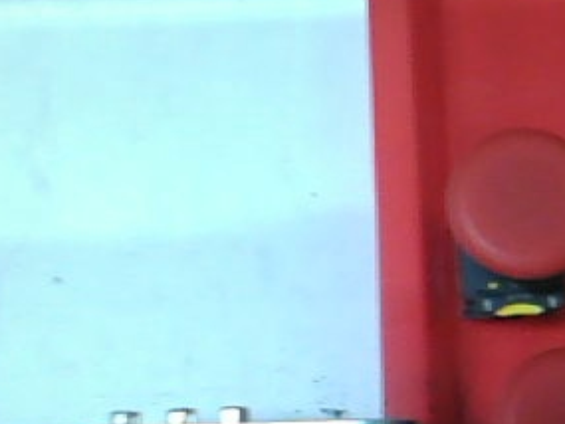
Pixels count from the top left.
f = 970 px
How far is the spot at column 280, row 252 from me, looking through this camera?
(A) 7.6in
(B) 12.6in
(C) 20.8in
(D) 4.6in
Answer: (B)
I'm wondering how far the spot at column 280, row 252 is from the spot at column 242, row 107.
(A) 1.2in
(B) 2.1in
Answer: (B)
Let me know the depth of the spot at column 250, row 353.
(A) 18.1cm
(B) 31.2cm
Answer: (B)
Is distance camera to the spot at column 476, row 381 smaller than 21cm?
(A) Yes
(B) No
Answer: (B)
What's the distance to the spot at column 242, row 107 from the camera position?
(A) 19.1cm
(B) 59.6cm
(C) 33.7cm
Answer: (C)
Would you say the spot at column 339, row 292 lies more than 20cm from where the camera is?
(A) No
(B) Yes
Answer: (B)
